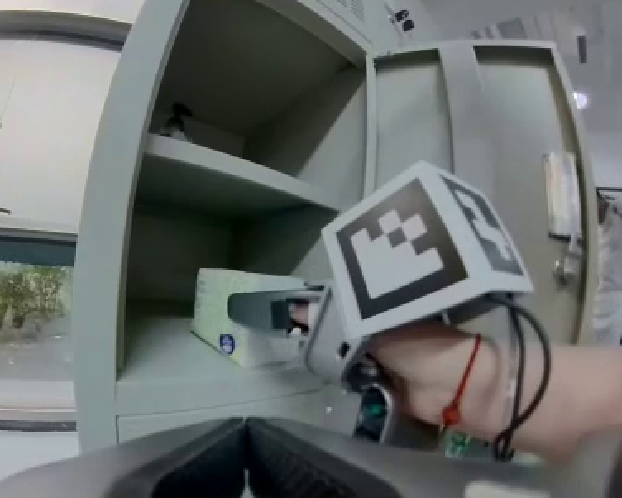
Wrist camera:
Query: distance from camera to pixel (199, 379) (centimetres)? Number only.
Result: 16.5
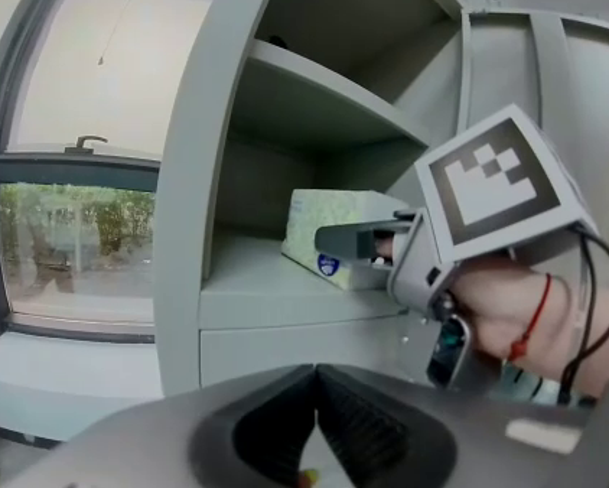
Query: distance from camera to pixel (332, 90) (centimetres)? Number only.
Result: 19.3
